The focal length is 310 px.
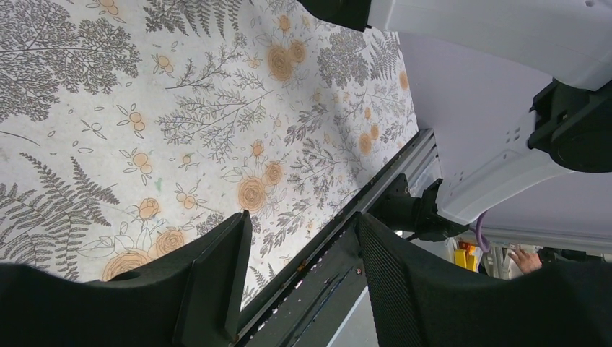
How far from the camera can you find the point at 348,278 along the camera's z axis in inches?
19.57

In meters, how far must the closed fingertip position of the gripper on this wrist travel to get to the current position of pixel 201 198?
0.196

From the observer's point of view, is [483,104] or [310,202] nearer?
[310,202]

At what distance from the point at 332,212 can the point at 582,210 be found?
0.594 m

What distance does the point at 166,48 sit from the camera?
28.9 centimetres

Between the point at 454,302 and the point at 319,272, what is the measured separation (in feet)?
1.360

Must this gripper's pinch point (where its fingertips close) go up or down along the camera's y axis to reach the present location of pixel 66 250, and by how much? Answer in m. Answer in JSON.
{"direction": "down", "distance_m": 0.037}

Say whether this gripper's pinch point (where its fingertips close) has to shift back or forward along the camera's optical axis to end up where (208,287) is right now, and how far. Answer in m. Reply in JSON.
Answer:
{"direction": "back", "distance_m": 0.062}

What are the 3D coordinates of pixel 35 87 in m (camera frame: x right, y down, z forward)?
(-0.195, -0.064, 0.220)

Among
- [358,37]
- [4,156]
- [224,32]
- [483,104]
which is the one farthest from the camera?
[483,104]

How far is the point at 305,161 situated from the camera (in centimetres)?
43.2

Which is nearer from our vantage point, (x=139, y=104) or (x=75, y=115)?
(x=75, y=115)

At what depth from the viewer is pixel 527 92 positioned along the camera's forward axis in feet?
2.071

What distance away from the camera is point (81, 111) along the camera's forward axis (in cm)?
24.0

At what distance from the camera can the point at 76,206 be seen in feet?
0.777

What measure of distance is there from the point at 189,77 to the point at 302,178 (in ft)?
0.630

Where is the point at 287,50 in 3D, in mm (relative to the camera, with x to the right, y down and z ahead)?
(-26, -165, 407)

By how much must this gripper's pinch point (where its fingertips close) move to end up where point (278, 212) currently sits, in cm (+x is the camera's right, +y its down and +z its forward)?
(-3.4, 2.7, 24.5)

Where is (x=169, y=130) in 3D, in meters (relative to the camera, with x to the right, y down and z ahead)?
(-0.130, -0.044, 0.291)

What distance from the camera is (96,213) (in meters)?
0.246

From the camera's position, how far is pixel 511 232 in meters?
0.772

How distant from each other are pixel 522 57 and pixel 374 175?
0.352m

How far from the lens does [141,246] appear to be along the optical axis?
271mm

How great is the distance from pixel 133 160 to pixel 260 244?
0.556ft

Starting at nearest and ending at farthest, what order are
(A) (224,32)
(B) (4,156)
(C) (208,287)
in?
(C) (208,287) < (B) (4,156) < (A) (224,32)

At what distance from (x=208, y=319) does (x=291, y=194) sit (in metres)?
0.324
